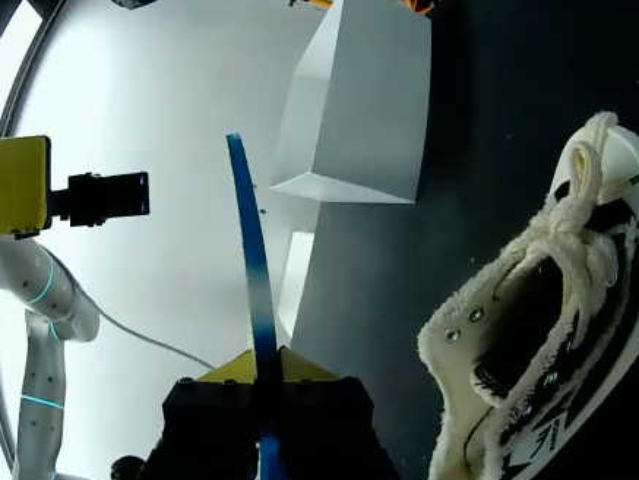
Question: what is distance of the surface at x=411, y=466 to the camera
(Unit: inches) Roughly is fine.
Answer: 10 in

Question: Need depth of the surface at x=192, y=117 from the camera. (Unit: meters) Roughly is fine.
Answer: 1.43 m

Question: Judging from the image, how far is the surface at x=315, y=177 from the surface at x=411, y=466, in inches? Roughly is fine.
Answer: 14 in

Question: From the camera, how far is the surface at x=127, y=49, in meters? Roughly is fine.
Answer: 1.28 m

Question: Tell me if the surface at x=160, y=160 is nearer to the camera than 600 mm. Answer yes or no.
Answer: No

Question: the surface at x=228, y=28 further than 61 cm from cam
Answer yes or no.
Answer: Yes

